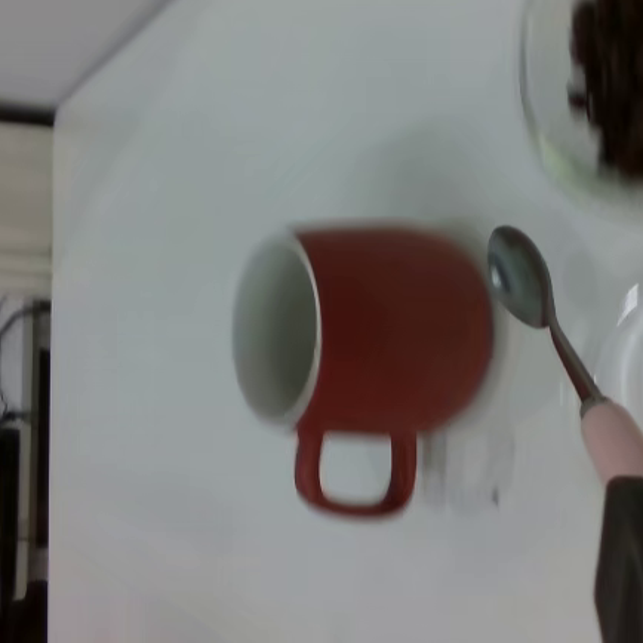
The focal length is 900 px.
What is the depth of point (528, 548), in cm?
36.6
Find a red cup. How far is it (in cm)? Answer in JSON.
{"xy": [363, 325], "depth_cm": 34.1}
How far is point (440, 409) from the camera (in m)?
0.38
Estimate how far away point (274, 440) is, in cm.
54.3
